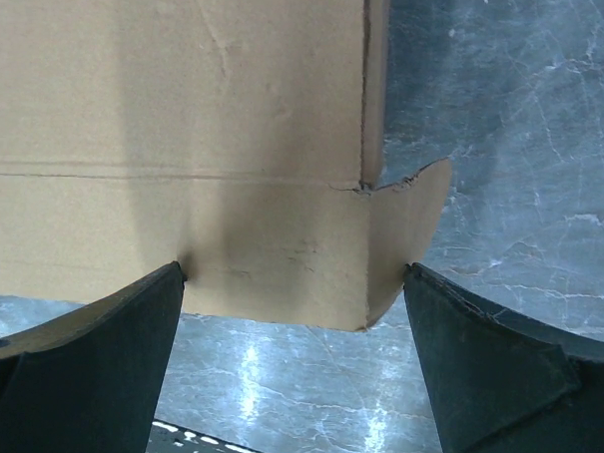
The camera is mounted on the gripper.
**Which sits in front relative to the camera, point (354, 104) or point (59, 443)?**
Point (59, 443) is nearer.

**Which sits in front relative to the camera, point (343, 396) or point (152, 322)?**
Point (152, 322) is nearer.

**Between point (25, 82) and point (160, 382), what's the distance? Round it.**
approx 0.12 meters

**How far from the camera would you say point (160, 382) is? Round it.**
It's roughly 0.13 meters from the lens.

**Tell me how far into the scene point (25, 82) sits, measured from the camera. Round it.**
It's 0.15 meters away.

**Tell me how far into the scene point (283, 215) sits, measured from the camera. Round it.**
I'd say 0.13 meters.

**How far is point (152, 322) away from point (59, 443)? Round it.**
roughly 0.05 meters

